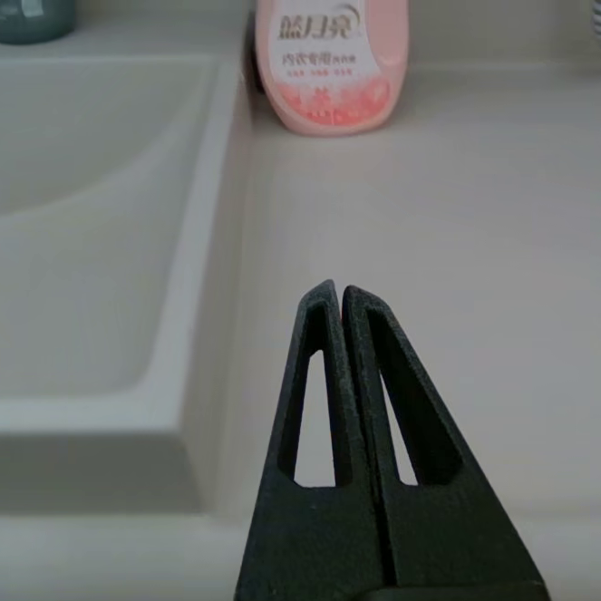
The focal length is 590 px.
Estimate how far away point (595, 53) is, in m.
0.51
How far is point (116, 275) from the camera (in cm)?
38.7
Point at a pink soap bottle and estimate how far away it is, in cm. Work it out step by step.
Pixel: (329, 65)
Opposite edges: (258, 68), (405, 68)
Size in the image = 405 − 258 = 147 px
True size ≈ 10.2 cm
Depth = focal length × true size ÷ size in the image = 590 × 10.2 ÷ 147 = 40.9 cm
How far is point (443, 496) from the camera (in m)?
0.08
